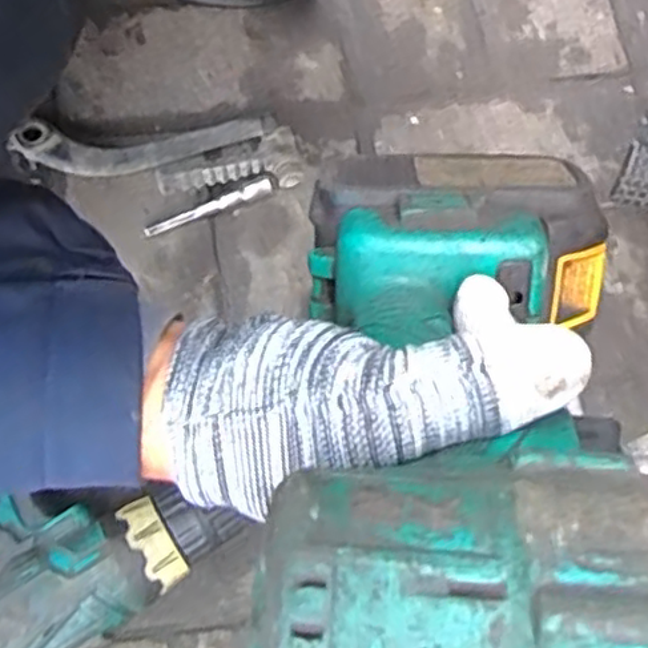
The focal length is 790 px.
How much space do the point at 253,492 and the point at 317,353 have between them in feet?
0.143

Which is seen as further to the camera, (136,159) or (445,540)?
(136,159)

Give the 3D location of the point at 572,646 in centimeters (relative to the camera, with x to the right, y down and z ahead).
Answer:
(4.1, 5.4, 13.8)

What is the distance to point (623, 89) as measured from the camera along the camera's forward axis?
1.818 ft

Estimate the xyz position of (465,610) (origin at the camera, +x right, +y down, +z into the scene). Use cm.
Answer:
(2.5, 5.1, 14.5)

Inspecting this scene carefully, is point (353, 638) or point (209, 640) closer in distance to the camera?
point (353, 638)

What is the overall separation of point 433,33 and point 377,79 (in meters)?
0.055

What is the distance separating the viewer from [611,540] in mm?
150

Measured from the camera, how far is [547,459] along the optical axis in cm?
17.2

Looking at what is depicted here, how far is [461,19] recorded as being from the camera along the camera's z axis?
0.560 m

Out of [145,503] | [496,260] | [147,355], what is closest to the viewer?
[147,355]

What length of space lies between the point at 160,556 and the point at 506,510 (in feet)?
0.857

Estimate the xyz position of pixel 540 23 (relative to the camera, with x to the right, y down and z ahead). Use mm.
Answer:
(153, -213, 564)

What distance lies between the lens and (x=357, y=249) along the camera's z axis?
11.27 inches

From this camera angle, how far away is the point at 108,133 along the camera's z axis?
1.666ft

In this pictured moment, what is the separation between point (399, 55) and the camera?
54.8cm

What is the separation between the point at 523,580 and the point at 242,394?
89 mm

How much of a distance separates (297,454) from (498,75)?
425 millimetres

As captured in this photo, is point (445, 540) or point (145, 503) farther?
point (145, 503)

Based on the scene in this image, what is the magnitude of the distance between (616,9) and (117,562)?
497 millimetres

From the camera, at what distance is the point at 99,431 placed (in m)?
0.215

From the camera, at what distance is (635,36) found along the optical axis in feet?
1.856

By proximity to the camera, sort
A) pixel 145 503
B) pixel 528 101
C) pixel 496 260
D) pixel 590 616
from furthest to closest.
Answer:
pixel 528 101
pixel 145 503
pixel 496 260
pixel 590 616
